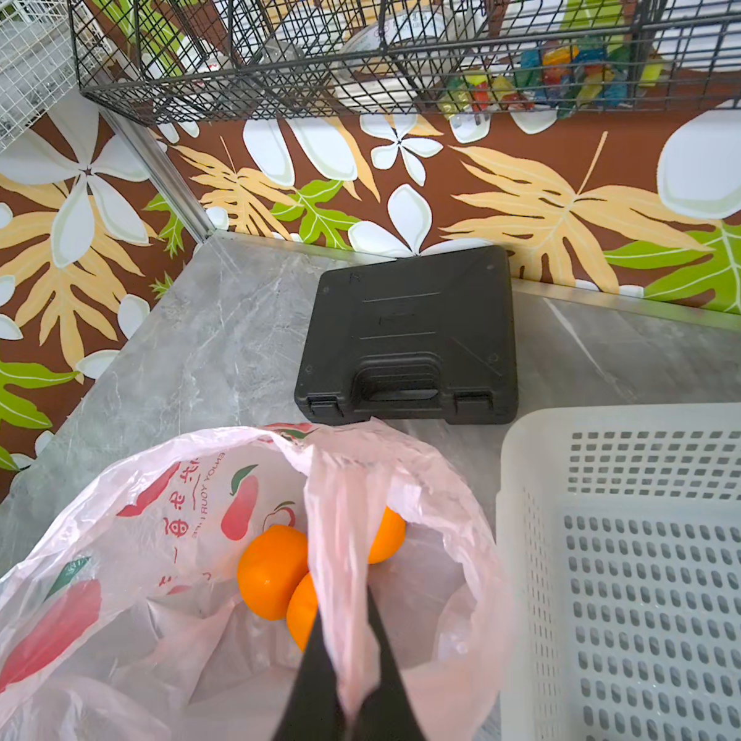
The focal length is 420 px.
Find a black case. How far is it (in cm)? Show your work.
Pixel: (409, 343)
Edges: (307, 336), (514, 334)
Apparent span = √((514 - 307)² + (336 - 334)²) = 207 px
Physical span ≈ 22.6 cm
Distance = focal length · physical span / apparent span = 420 · 22.6 / 207 = 45.9 cm
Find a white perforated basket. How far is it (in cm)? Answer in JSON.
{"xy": [717, 541], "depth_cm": 32.1}
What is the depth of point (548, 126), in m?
0.377
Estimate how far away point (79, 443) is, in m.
0.639
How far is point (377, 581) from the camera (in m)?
0.396
